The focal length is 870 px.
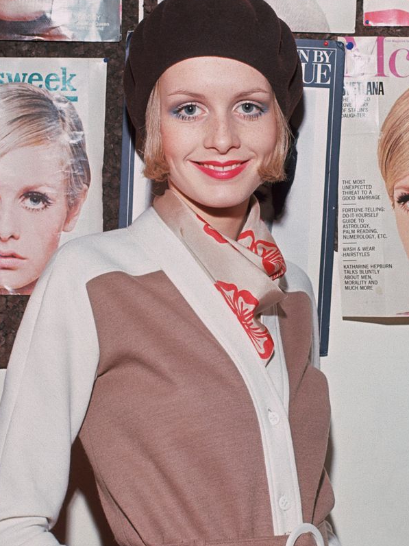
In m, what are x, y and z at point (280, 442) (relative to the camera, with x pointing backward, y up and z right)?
(-1.10, -0.21, 0.10)

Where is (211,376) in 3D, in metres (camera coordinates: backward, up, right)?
(-1.10, -0.13, 0.01)

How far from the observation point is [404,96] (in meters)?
1.51

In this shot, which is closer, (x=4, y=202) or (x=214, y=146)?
(x=214, y=146)

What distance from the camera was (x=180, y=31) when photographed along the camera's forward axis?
1.14m

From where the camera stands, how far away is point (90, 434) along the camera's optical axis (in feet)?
3.66

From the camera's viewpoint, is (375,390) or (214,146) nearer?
(214,146)

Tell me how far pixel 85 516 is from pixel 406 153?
2.75ft

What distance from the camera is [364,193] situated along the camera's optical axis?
151 centimetres

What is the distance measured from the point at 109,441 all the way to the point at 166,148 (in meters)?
0.39

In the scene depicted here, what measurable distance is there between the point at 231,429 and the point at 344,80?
2.31 ft

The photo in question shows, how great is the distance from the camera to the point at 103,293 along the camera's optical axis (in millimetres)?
1090

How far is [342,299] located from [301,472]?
46 cm

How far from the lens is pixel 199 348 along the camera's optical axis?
3.63ft

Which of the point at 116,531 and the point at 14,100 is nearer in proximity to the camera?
the point at 116,531

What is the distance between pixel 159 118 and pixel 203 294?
9.8 inches

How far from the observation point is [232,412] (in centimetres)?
109

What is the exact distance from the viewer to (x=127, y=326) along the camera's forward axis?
1089 mm

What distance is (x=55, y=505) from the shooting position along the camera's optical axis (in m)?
1.06

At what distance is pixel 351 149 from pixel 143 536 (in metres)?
0.76

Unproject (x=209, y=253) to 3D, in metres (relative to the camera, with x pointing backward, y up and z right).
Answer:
(-1.15, 0.03, 0.01)
